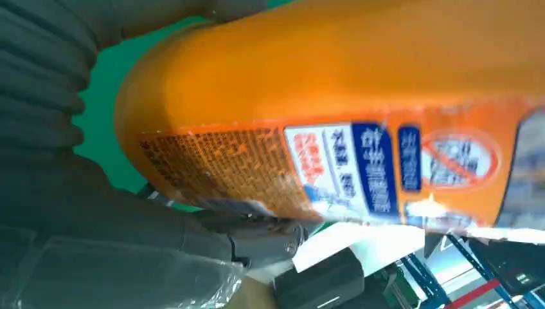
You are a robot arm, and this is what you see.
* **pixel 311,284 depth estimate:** 80 cm.
